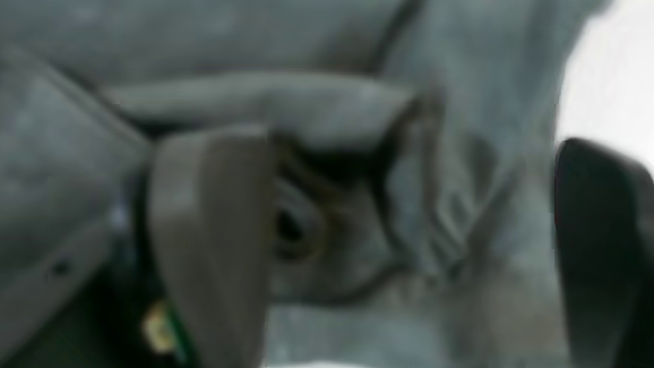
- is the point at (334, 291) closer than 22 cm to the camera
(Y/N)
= Y
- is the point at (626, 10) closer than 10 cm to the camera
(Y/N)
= N
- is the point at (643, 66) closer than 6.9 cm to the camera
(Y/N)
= N
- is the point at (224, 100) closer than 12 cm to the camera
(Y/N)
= N
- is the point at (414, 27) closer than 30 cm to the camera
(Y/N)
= Y
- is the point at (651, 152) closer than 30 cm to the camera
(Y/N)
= Y
